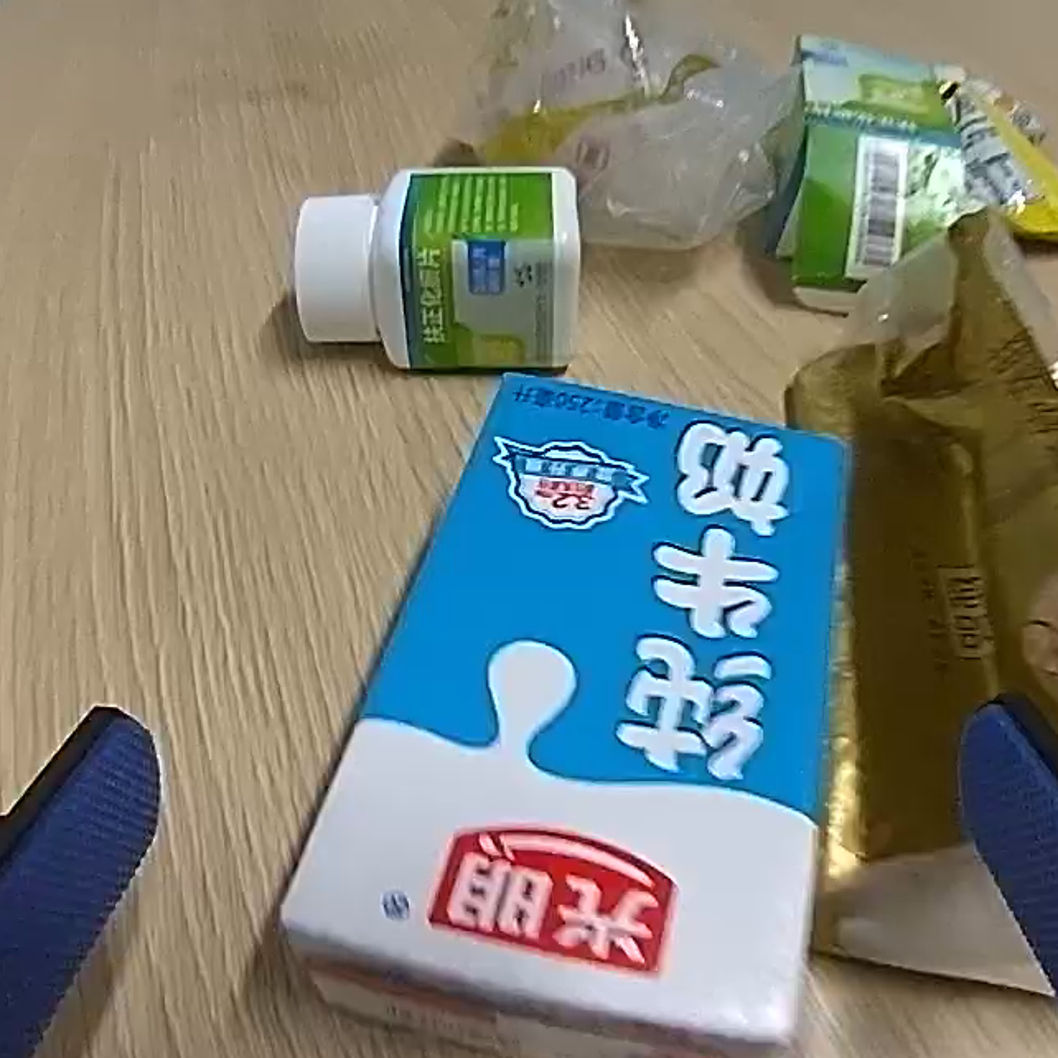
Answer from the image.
Operator: Let's figure out how wide the bottle @ (x=460, y=266) is. (Unit: cm) Leave out the unit.
Robot: 6.6
Operator: Kindly provide the distance between the blue milk carton @ (x=561, y=846) and the gold foil bag @ (x=999, y=562). (Unit: cm) Leave out the unit.
Robot: 8.4
Operator: Which is nearer to us in this shot, the blue milk carton @ (x=561, y=846) or the bottle @ (x=460, y=266)?
Robot: blue milk carton
